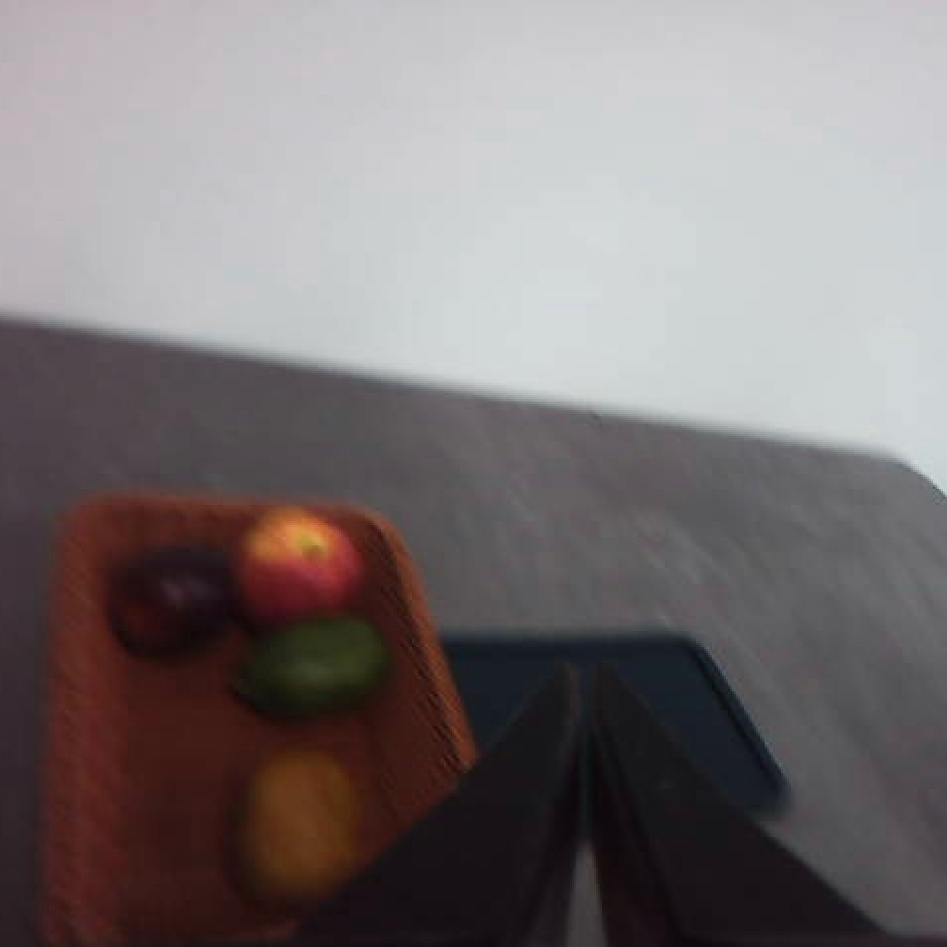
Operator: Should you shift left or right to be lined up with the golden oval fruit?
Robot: Left, as far as I can tell.
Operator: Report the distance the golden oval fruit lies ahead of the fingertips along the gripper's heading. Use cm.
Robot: 22.4 cm more.
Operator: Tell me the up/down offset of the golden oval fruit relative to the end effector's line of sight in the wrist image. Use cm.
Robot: Approximately 22.3 cm down.
